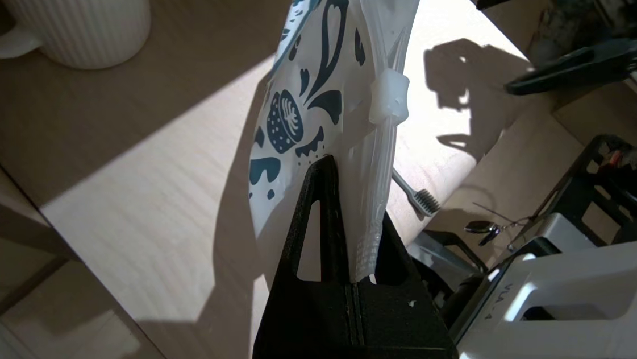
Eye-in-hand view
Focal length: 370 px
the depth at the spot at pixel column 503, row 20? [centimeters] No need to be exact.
~163 centimeters
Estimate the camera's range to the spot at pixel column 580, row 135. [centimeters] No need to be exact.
~151 centimeters
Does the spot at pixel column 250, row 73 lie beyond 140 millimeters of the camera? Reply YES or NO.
YES
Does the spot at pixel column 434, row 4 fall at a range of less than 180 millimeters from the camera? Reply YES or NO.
NO
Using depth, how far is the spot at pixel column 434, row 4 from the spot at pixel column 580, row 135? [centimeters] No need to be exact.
~143 centimeters
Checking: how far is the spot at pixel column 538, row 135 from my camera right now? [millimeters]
~1479 millimeters
